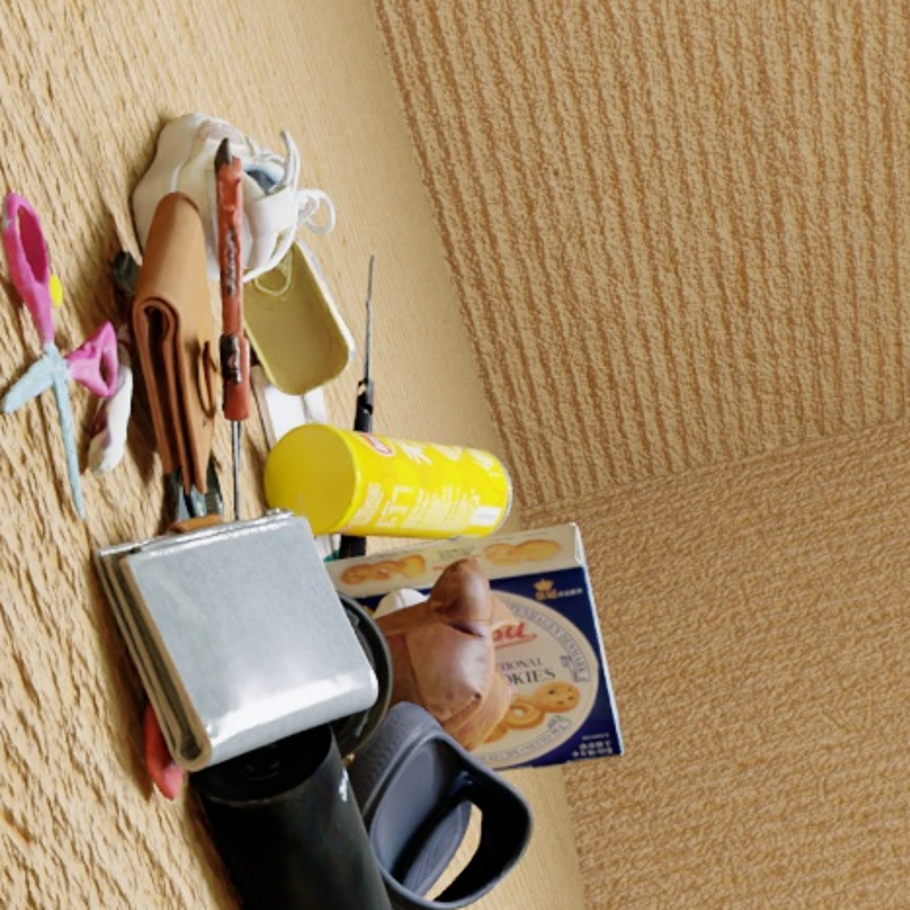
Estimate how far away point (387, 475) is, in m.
1.162
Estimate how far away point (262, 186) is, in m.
1.002
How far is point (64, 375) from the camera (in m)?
0.721
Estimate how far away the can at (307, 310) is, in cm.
118.3
